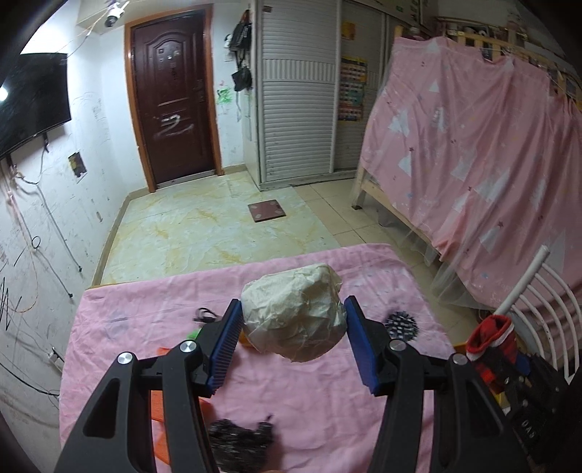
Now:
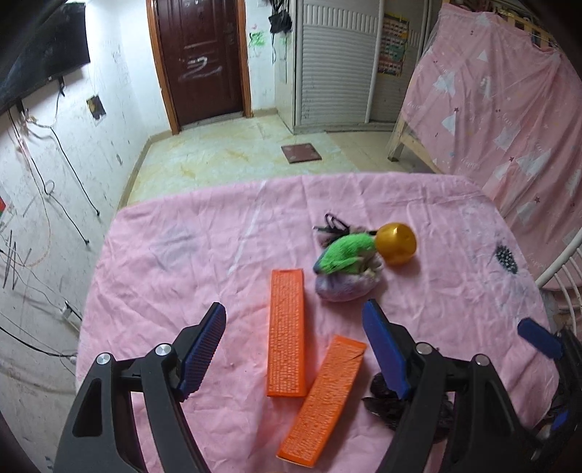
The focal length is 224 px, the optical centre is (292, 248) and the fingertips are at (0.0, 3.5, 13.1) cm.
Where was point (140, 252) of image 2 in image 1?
[96, 325]
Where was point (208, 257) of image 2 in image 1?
[133, 333]
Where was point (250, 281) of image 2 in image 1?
[153, 351]
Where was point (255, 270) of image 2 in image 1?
[157, 345]
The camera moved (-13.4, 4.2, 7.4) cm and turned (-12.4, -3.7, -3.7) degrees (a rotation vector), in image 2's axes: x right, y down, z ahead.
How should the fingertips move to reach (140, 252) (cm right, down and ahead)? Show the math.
Match in image 1: (96, 325)
Lens distortion: too large to triangulate
Depth ≈ 19.6 cm
Right of the camera ≈ -16.0 cm
Down from the camera ≈ 0.5 cm
Offset = (right, down, depth) - fingertips = (-16.0, 0.5, 19.6) - (0.0, 3.5, 13.1) = (-16.0, -3.0, 6.5) cm
Between the fingers? no
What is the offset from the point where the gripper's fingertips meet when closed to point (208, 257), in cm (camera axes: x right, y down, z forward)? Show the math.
Match in image 1: (133, 333)
Lens distortion: too large to triangulate
Depth ≈ 19.7 cm
Right of the camera ≈ -7.7 cm
Down from the camera ≈ 0.8 cm
Offset = (right, down, depth) - fingertips = (-7.7, 0.8, 19.7) - (0.0, 3.5, 13.1) = (-7.7, -2.7, 6.6) cm
Between the fingers? no
